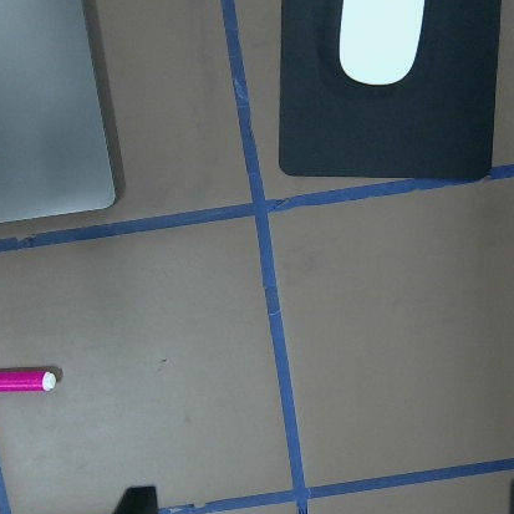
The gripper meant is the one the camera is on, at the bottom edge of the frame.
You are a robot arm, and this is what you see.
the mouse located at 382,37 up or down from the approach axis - Up.
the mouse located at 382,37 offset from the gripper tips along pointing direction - 0.28 m.
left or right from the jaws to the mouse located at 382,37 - Right.
